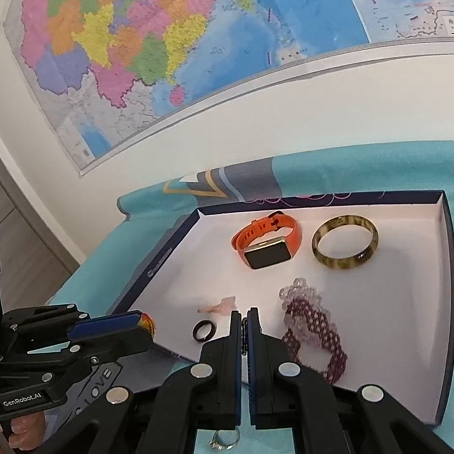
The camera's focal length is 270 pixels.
Reading the picture as a north-up map, is the orange watch further north than the map? no
If the map and the orange watch swapped places, which one would move leftward in the picture, the orange watch or the map? the orange watch
With columns numbered from the right edge, is the column shift that would bring the map to the centre positive or negative? negative
In a NumPy image array indexed as img[row, col] with row 0 at the top, is the row index of the map larger than that of the orange watch? no
